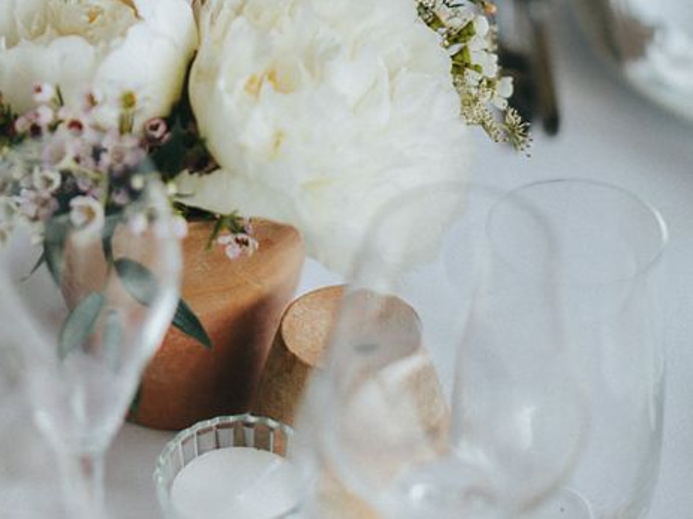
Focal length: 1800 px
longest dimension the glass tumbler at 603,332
Somewhere around 11.9 cm.
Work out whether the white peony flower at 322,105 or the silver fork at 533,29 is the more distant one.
The silver fork is further away.
